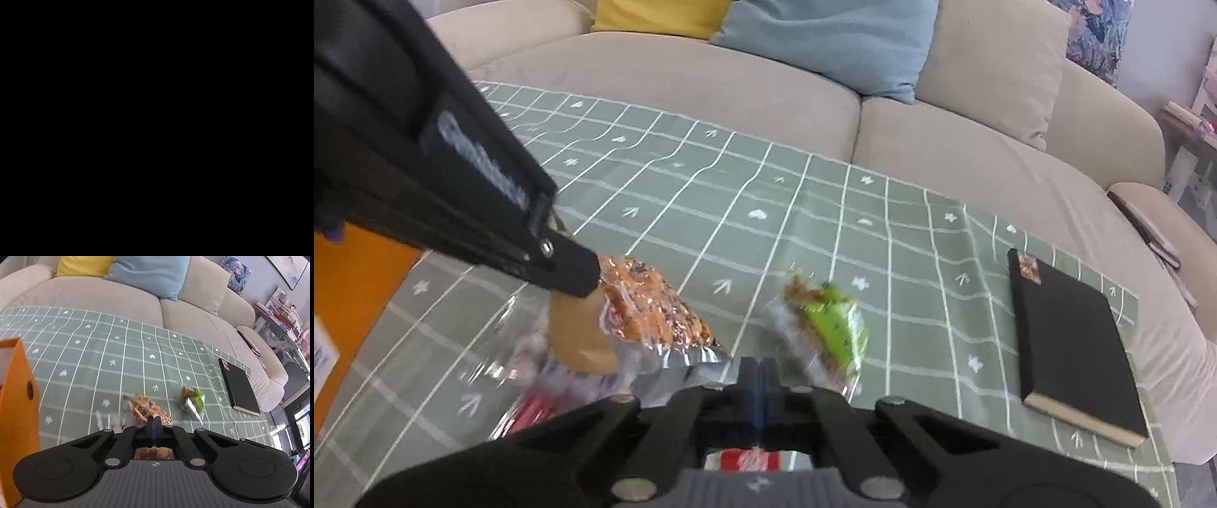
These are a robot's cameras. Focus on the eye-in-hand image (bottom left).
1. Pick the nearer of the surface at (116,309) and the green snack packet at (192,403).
Closer: the green snack packet at (192,403)
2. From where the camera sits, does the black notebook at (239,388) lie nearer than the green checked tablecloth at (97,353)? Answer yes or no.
no
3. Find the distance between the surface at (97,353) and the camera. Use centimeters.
Roughly 29.5 centimeters.
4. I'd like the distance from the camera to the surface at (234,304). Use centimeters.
92.9 centimeters from the camera.
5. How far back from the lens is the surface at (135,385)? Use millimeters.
It's about 283 millimeters away.
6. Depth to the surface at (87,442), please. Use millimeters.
Maybe 77 millimeters.
